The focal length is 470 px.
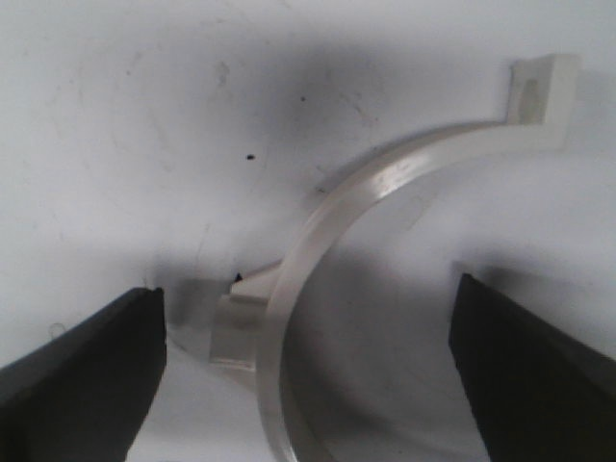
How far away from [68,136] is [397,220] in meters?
0.089

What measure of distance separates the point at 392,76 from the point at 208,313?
8.1cm

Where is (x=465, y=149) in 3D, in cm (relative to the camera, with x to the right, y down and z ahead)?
(3.8, -1.4, 11.3)

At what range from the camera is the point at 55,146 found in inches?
4.89

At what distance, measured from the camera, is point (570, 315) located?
0.131 m

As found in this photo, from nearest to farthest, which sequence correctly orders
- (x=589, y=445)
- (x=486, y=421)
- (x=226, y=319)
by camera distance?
(x=589, y=445), (x=486, y=421), (x=226, y=319)

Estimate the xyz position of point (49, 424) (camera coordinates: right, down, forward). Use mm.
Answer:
(-37, 31, 68)

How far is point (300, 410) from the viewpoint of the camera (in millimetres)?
137

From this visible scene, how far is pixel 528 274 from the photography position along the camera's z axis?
129 millimetres

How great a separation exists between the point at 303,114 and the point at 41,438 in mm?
88

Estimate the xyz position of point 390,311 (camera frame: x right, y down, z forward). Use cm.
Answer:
(2.3, 2.8, 13.1)

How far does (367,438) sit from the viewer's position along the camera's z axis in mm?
138

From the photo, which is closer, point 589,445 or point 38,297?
point 589,445

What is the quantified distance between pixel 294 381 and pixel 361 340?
0.075 ft

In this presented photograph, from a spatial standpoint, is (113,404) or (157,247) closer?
(113,404)

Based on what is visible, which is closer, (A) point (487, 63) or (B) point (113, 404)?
(B) point (113, 404)

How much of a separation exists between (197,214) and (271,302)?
0.102 feet

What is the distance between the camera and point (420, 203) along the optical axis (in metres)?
0.126

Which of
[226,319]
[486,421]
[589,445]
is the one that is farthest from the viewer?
[226,319]

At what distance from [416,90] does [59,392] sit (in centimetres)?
10.1

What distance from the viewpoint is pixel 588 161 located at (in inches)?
4.90

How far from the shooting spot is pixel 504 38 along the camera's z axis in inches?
4.71

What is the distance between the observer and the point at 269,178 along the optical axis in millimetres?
125
